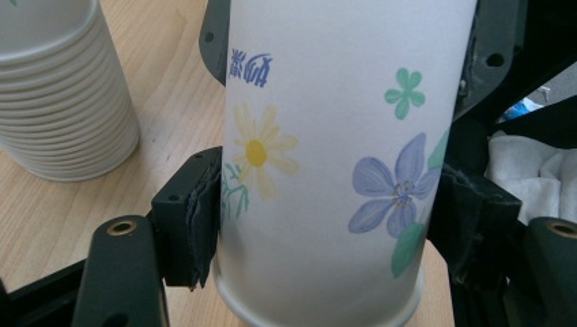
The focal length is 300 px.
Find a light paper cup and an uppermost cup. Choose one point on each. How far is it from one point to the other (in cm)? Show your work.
Light paper cup: pixel (343, 81), depth ≈ 5.8 cm
Uppermost cup: pixel (42, 25), depth ≈ 10.7 cm
Gap in the image plane ≈ 10.6 cm
Depth gap = 10.7 − 5.8 = 4.9 cm
Distance = √(gap in the image plane² + depth gap²) = √(10.6² + 4.9²) = 11.7 cm
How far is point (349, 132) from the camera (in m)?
0.061
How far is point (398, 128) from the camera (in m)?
0.062
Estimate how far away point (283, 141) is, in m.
0.064
